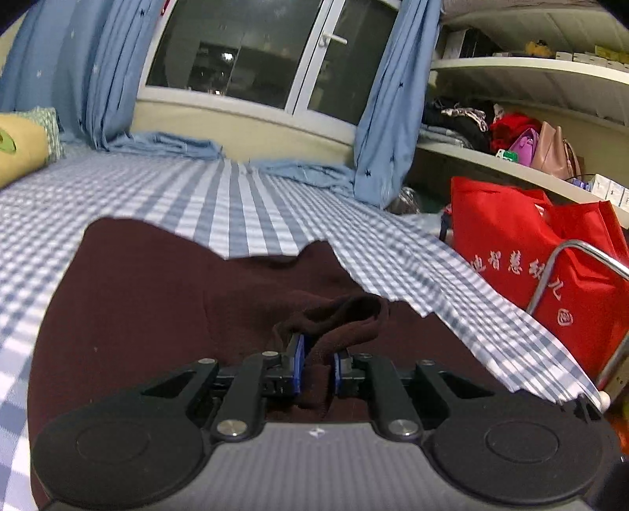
Give me the depth of the surface at <128, 157>.
1: 885 millimeters 2: 1758 millimeters 3: 628 millimeters 4: 1248 millimeters
1
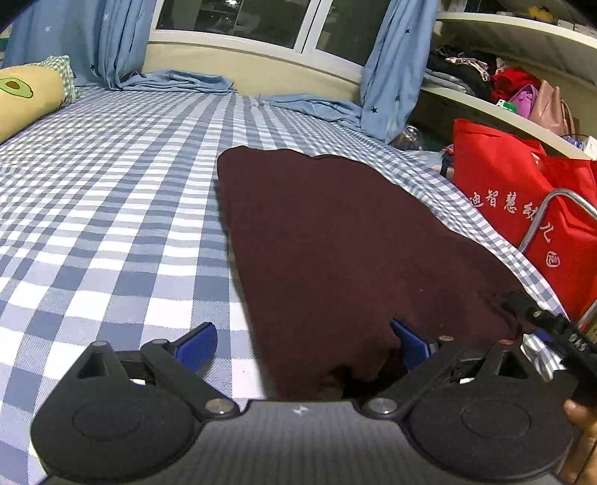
Give me the depth of the surface at <104, 306>.
1: 94 millimeters 2: 163 millimeters
2
